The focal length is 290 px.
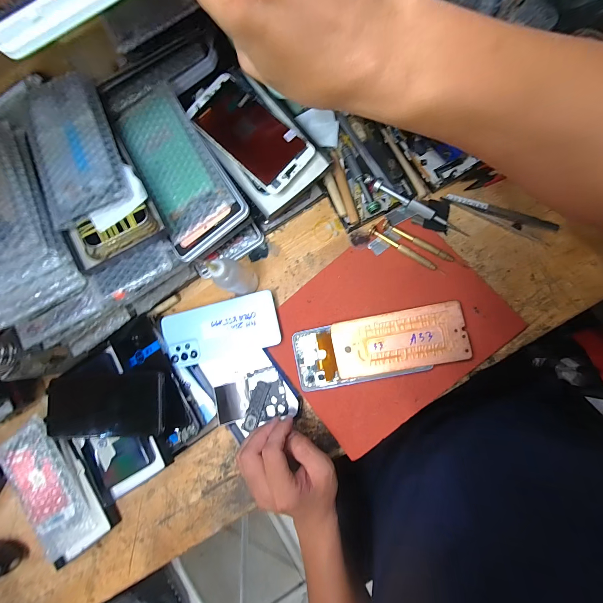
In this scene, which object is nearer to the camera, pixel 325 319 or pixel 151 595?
pixel 325 319

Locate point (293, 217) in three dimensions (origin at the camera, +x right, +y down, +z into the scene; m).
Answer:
(-0.010, -0.114, 0.392)

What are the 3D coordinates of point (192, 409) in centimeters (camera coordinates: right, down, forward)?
(-13.6, 13.6, 36.4)

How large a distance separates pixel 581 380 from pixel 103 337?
0.99 metres

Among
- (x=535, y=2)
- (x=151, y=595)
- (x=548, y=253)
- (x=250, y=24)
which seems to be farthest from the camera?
(x=151, y=595)

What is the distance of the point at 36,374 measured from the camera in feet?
1.32

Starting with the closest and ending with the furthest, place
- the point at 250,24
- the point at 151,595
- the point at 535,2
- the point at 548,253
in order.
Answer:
the point at 250,24, the point at 548,253, the point at 535,2, the point at 151,595

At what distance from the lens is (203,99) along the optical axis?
0.35 meters

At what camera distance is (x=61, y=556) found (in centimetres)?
37.4

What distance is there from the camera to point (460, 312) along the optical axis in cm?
32.7

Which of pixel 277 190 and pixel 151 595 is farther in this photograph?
pixel 151 595

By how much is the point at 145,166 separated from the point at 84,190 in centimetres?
7.0

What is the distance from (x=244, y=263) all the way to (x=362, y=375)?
0.21 metres

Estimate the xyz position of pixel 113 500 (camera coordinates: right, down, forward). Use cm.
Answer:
(-23.3, 24.7, 36.1)

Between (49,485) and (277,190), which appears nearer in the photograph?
(277,190)

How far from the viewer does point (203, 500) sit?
1.210 feet

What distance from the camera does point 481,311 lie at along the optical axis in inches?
13.08

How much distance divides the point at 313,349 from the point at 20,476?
16.69 inches

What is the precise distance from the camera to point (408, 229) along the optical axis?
35.6cm

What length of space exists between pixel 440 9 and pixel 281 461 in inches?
13.92

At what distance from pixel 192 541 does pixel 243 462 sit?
0.17m

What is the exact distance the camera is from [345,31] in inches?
5.70

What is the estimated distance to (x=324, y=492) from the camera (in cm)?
30.1
